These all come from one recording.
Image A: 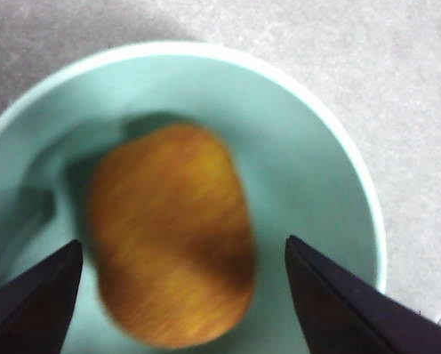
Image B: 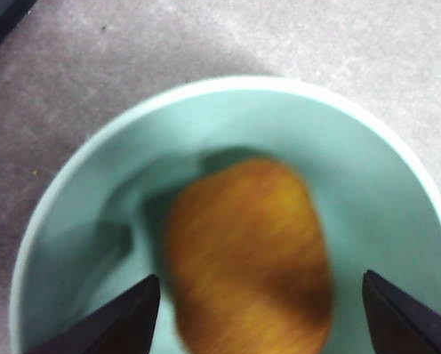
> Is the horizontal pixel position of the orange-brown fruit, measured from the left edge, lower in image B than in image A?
no
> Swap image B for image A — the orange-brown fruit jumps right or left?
left
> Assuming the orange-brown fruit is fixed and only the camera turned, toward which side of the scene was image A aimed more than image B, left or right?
right
